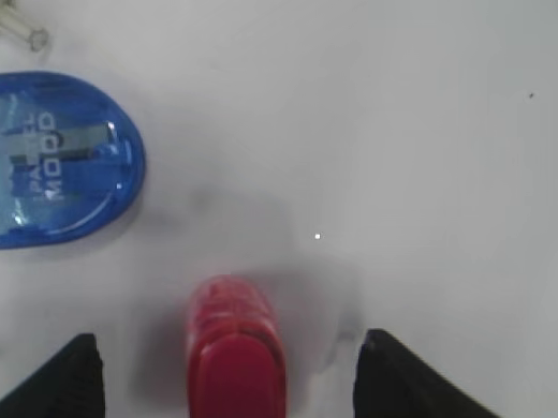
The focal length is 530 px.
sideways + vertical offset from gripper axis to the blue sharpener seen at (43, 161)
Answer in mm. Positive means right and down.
-38, -42

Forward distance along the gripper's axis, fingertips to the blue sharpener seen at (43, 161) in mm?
8

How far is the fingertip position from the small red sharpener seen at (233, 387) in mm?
22

